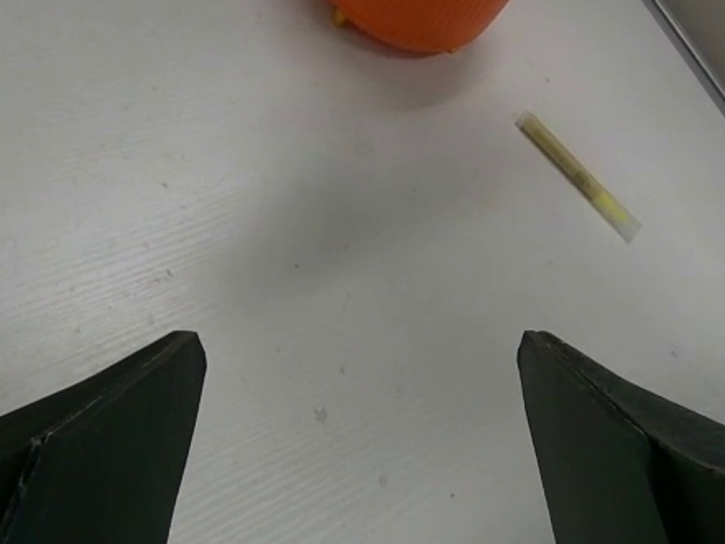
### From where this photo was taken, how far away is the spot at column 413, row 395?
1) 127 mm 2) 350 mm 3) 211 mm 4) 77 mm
2

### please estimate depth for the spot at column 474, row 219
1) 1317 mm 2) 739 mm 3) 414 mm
3

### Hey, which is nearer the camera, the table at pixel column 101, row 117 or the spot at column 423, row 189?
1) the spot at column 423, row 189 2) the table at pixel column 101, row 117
2

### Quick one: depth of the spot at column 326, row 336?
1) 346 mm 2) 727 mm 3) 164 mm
1

